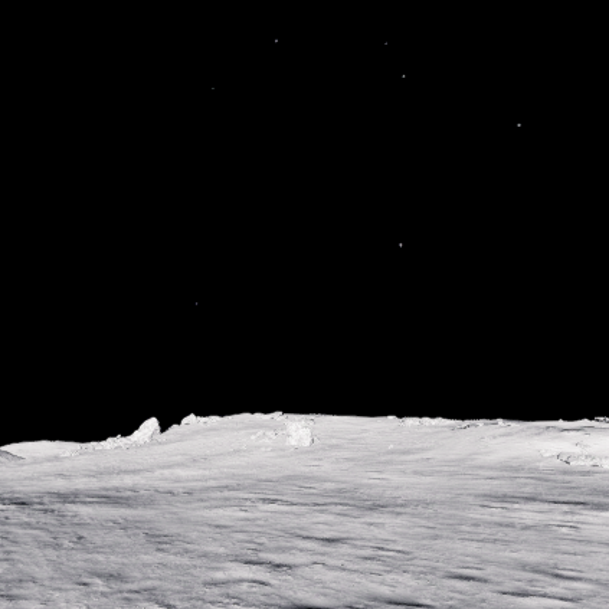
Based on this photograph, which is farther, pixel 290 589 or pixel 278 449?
pixel 278 449

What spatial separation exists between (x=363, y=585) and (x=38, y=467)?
45.9m

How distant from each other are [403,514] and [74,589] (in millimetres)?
12366

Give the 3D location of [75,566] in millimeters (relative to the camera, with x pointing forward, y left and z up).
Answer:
(9193, 5166, -6015)

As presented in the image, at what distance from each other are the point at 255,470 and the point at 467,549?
23.0 meters

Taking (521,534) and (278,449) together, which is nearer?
(521,534)

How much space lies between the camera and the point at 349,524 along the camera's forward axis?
14.9 m

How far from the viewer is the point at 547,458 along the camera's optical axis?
31.6 meters

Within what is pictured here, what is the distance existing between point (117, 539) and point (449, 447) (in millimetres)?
31314

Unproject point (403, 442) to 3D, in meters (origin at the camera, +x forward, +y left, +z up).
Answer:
(41.54, -8.74, -13.07)

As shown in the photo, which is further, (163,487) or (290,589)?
(163,487)

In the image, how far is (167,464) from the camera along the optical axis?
126ft

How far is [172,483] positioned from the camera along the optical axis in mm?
28181

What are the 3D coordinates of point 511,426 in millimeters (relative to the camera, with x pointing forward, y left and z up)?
(39734, -17024, -10864)

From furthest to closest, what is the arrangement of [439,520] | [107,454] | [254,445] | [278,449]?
[107,454]
[254,445]
[278,449]
[439,520]

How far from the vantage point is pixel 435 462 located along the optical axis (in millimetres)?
32400

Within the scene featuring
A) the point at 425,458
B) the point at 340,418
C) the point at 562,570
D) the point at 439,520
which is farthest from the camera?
the point at 340,418

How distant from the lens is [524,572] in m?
10.0

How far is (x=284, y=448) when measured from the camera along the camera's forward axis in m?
42.0

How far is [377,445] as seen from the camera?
4135cm

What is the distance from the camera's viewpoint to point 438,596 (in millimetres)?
8207

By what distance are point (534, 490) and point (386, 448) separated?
57.8ft

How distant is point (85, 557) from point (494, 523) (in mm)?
13005
